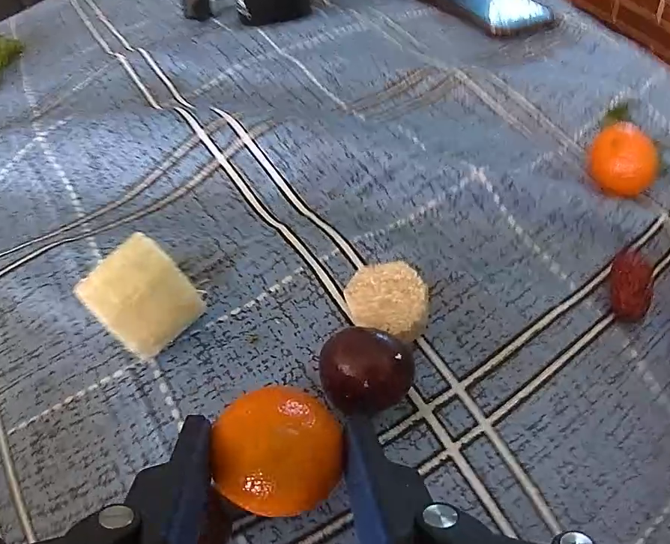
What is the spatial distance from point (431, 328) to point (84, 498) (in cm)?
13.4

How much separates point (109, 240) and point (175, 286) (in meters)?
0.064

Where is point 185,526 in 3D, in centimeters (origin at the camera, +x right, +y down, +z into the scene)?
(-2.8, 5.0, 7.7)

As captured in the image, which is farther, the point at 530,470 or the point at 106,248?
the point at 106,248

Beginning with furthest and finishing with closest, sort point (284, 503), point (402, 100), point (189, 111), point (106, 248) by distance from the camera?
point (402, 100)
point (189, 111)
point (106, 248)
point (284, 503)

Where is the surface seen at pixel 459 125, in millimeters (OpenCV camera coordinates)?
(66, -77, 228)

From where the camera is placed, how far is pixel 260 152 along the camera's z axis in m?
0.196

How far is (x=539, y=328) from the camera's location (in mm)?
159

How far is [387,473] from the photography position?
0.303ft

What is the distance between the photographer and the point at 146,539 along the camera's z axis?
0.222ft

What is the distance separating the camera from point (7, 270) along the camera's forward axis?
0.172 m

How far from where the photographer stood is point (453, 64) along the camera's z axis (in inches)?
10.17

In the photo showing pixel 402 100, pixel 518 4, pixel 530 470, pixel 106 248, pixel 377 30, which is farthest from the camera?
pixel 518 4

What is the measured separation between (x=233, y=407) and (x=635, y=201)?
20.1cm

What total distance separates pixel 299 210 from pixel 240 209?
2.6cm

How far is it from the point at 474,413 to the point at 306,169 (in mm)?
120

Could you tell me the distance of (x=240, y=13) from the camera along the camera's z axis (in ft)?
0.998

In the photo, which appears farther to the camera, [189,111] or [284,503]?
[189,111]

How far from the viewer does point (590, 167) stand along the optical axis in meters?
0.200

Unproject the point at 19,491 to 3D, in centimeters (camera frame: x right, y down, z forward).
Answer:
(-11.0, 7.6, 12.0)

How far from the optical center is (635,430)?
135 millimetres

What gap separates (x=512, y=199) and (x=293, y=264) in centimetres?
9.7

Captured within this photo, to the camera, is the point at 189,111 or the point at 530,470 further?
the point at 189,111
